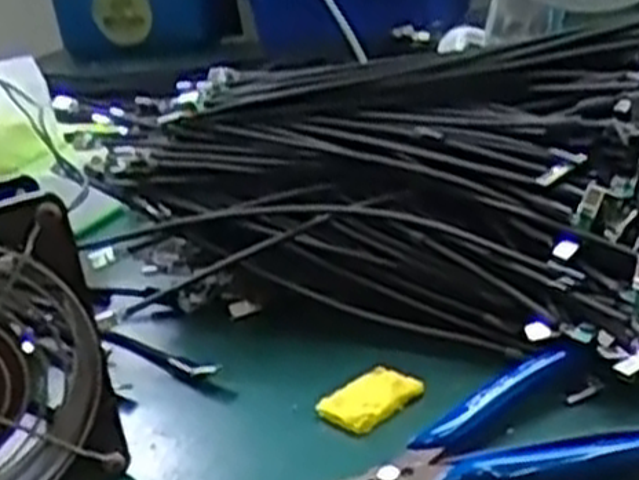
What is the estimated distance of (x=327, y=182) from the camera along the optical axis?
528 millimetres

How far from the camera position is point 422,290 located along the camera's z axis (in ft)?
1.594

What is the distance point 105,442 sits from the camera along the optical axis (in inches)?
16.49

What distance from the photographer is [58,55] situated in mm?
1438

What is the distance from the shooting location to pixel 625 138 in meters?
0.449

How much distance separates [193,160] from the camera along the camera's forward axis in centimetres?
56.4

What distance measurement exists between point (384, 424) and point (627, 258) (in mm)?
121

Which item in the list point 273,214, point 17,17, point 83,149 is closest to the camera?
point 273,214

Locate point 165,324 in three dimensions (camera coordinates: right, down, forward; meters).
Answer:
(-0.080, 0.045, 0.559)

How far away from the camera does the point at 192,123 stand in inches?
22.53

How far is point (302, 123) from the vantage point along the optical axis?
533 mm

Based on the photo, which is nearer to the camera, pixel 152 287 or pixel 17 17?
pixel 152 287

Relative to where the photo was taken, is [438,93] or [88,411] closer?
[88,411]

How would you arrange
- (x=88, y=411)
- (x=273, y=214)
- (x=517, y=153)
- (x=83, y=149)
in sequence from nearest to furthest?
(x=88, y=411), (x=517, y=153), (x=273, y=214), (x=83, y=149)

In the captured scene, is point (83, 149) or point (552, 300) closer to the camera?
point (552, 300)

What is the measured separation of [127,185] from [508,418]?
25.7 centimetres

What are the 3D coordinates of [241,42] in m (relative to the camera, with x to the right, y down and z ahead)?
(-0.099, -0.252, 1.367)

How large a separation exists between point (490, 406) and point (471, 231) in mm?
105

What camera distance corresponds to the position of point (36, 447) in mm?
404

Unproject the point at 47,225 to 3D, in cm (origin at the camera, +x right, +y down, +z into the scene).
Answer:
(-9.6, -0.5, 38.1)

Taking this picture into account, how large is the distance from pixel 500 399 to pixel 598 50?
0.175 meters

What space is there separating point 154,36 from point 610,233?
3.297 ft

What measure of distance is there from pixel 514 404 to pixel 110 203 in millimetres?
265
